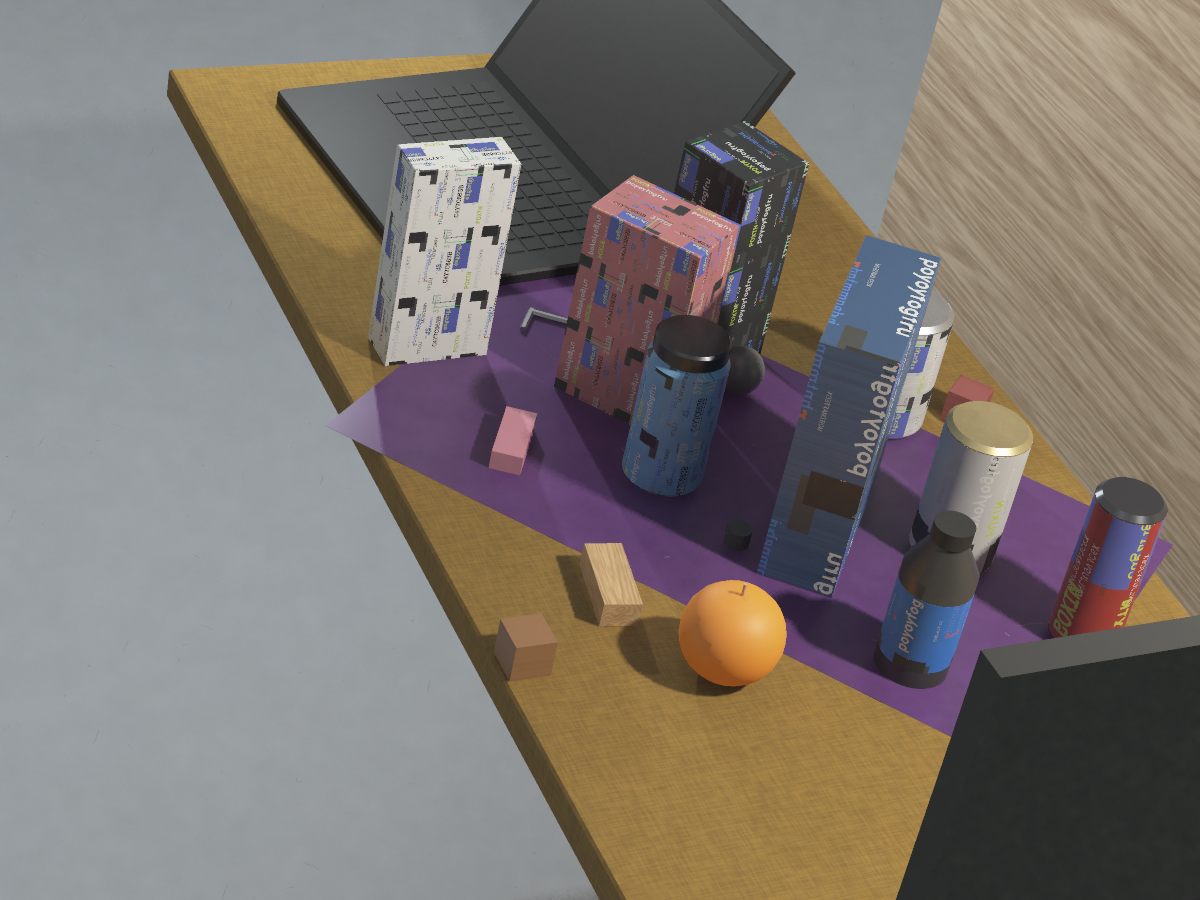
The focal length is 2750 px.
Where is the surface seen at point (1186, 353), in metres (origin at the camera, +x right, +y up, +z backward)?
(0.530, 0.087, -2.487)

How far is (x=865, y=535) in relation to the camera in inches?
82.52

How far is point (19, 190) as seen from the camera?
378.5cm

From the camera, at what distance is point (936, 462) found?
2041 millimetres

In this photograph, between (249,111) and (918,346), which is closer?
(918,346)

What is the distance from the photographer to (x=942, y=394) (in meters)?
2.270

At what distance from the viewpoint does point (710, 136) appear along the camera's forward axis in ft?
7.092

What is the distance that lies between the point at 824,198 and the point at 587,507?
54.9cm

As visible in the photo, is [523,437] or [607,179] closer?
[523,437]

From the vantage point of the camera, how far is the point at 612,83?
7.973ft

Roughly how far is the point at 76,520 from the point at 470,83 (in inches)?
38.33

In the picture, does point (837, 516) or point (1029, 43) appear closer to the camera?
point (837, 516)

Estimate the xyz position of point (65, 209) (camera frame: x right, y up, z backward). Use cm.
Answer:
(-73.2, 32.9, -376.7)

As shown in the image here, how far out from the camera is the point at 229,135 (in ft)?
7.869

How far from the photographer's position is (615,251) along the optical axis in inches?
82.17

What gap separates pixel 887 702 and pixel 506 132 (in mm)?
750

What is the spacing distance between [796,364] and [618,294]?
0.739 ft
